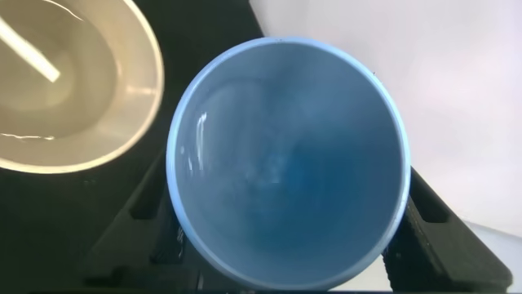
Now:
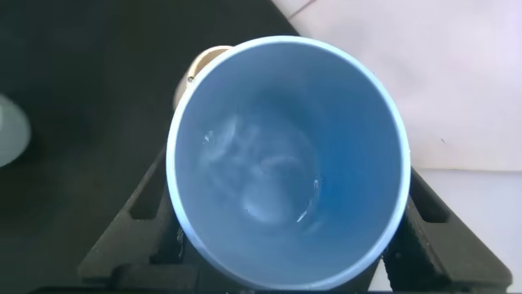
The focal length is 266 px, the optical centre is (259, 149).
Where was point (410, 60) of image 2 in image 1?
[374, 69]
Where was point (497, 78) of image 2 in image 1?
[454, 118]
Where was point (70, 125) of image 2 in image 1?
out of view
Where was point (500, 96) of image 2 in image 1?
[447, 137]
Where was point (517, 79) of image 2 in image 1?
[470, 125]
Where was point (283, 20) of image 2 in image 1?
out of view
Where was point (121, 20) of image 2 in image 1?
out of view
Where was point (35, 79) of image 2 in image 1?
out of view
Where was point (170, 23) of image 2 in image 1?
out of view
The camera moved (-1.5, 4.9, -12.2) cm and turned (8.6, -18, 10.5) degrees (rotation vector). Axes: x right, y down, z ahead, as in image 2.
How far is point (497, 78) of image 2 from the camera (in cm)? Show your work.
Same point in image 1: (454, 118)
Lens distortion: small
With the camera's turn undone = (454, 118) rotated by (-8.6, 18, -10.5) degrees = (611, 98)
Parallax in x = 611 - 497 = 114 px
Pixels from centre = 611 - 259 = 352 px
Depth = (focal length * move right - pixels from centre * move ahead) / parallax = (266 * (-1.5) - 352 * (-12.2)) / 114 = (-399 - (-4294.4)) / 114 = 3895.4 / 114 = 34.2 cm
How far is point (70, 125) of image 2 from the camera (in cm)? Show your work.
Same point in image 1: out of view, so can't triangulate
Depth by eye ≈ 26.0 cm
